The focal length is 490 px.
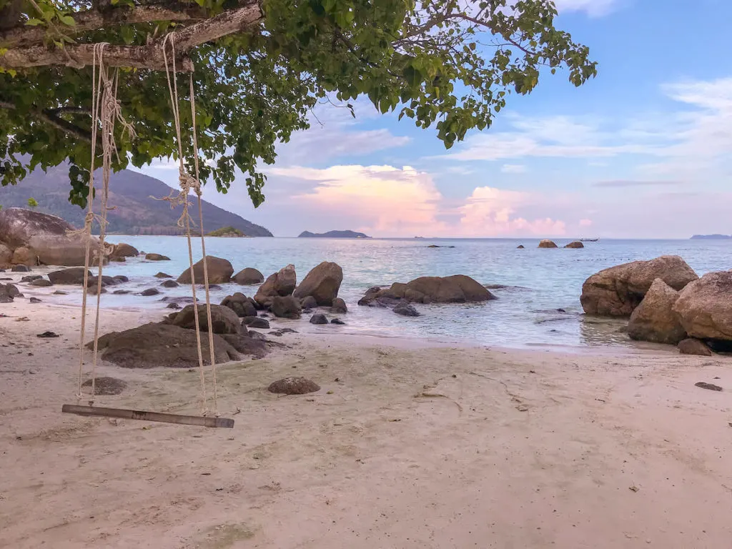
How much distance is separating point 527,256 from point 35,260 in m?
53.8

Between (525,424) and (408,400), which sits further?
(408,400)

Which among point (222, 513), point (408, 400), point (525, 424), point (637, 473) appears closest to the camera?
point (222, 513)

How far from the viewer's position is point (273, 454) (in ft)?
13.0

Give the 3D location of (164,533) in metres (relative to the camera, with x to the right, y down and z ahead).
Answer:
(-1.15, 1.48, 2.77)

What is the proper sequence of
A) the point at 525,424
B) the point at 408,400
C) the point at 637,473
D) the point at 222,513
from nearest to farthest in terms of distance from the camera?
the point at 222,513
the point at 637,473
the point at 525,424
the point at 408,400

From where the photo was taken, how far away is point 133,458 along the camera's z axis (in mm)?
3750

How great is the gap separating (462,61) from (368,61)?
3327 mm

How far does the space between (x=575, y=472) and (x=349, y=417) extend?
213 cm

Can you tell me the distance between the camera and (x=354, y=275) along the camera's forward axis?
3114 centimetres

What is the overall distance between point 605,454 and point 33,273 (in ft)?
85.1

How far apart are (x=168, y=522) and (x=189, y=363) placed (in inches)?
165

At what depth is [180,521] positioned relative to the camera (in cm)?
290

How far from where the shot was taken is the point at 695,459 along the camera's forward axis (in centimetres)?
393

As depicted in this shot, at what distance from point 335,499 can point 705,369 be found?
21.9ft

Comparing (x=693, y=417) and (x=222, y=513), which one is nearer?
(x=222, y=513)

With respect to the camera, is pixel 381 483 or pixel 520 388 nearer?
pixel 381 483

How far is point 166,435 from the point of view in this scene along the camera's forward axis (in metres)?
4.21

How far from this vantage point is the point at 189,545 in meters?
2.66

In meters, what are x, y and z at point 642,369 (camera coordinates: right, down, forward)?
(4.17, 1.43, 7.33)

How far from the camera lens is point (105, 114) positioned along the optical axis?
132 inches

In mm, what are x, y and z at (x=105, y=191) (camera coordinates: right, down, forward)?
(-1912, -611, 3566)

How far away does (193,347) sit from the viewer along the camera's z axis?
7277 millimetres
